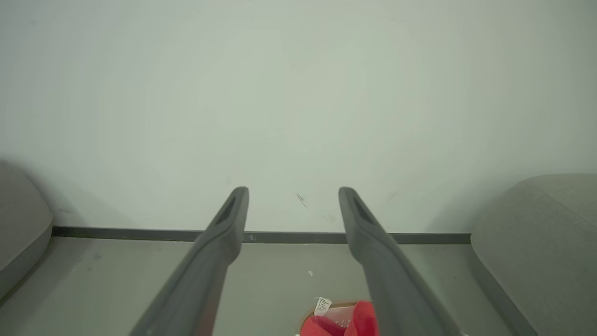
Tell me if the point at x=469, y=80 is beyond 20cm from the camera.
Yes.
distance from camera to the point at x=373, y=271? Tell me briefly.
It's about 7.1cm away.
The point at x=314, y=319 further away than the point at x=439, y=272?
No.
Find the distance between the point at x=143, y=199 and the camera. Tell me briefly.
That's 65.2cm.
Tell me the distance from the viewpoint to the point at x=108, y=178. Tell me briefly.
I'd estimate 61.6cm.
